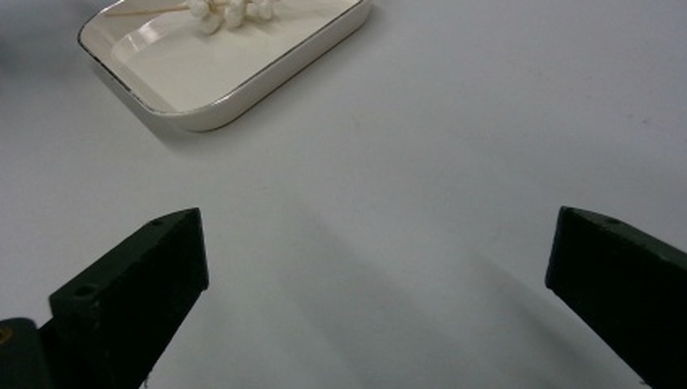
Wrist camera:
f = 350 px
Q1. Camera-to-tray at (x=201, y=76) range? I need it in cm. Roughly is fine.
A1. Looks like 20 centimeters.

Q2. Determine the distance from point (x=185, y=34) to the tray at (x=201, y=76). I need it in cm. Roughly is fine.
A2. It comes to 5 centimeters.

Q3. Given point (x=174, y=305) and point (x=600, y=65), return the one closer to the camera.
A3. Point (x=174, y=305) is closer.

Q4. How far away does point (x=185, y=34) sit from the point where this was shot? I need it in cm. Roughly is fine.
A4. Approximately 23 centimeters.

